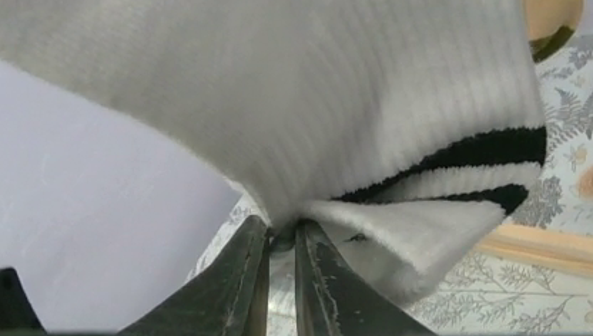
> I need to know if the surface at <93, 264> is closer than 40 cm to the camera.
No
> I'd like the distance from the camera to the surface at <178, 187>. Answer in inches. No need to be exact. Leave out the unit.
40
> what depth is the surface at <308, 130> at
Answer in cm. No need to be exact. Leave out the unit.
14
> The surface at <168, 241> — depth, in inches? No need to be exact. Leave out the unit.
39
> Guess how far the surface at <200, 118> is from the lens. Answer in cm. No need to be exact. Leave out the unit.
13
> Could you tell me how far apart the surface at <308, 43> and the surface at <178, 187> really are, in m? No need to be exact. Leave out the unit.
0.89
